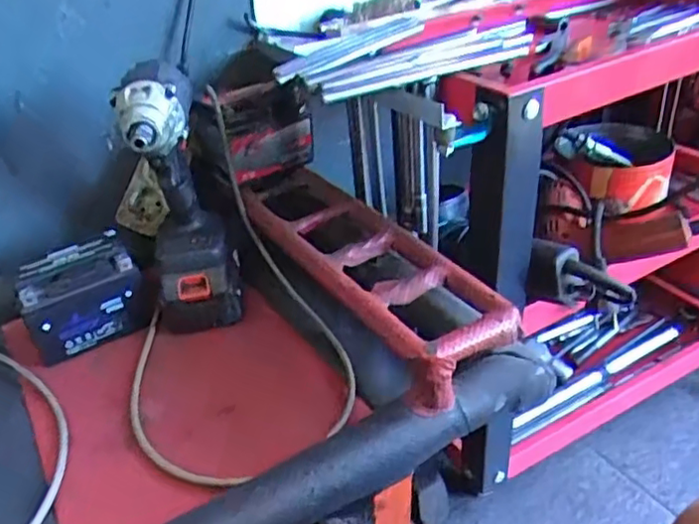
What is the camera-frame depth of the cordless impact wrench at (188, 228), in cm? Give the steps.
Edges: (145, 60), (210, 329)
Real span across the view ≈ 26.0 cm
Apparent span = √((210 - 145)² + (329 - 60)²) = 277 px
Focal length ≈ 640 px
Depth = focal length · real span / apparent span = 640 · 26.0 / 277 = 60.1 cm
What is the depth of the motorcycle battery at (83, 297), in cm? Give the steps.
Edges: (24, 323), (142, 273)
Real span across the view ≈ 12.7 cm
Apparent span = √((142 - 24)² + (323 - 273)²) = 128 px
Depth = focal length · real span / apparent span = 640 · 12.7 / 128 = 63.5 cm
